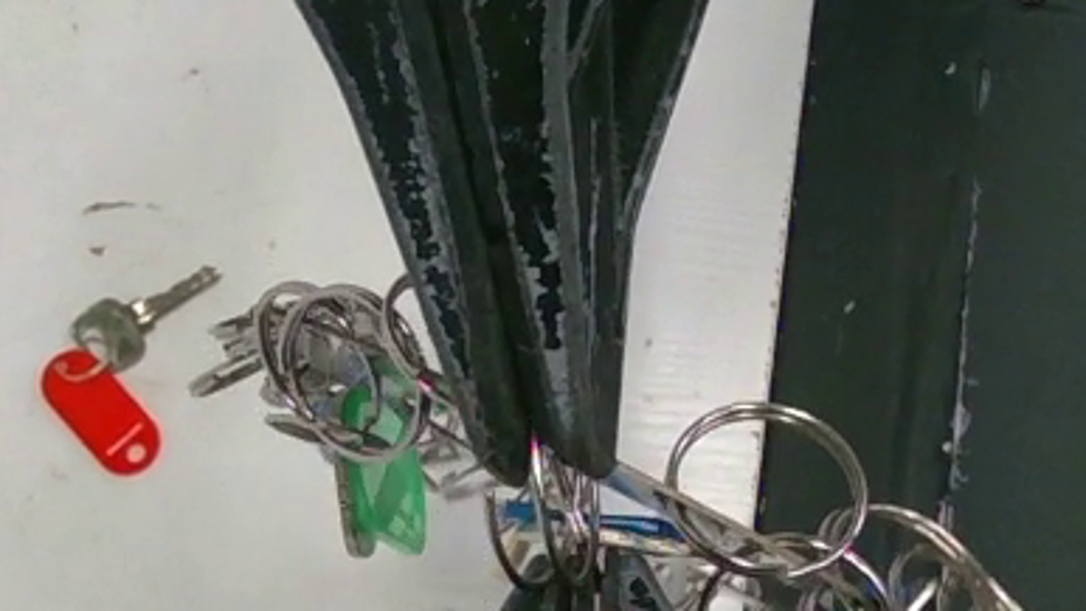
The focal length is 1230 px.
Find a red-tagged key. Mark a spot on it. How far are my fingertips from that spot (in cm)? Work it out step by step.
Where the fingertips would meet: at (601, 583), depth ≈ 14.9 cm
Red-tagged key: at (85, 392), depth ≈ 40.2 cm
Ahead = object depth − fingertip depth = 40.2 − 14.9 = 25.3 cm
Right of the fingertips ≈ -17.3 cm
Down from the fingertips ≈ -3.1 cm
Straight-line distance = √(ahead² + right² + down²) = √(25.3² + (-17.3)² + (-3.1)²) = 30.8 cm
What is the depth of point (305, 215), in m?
0.418
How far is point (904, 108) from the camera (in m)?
0.426
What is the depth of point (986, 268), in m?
0.414
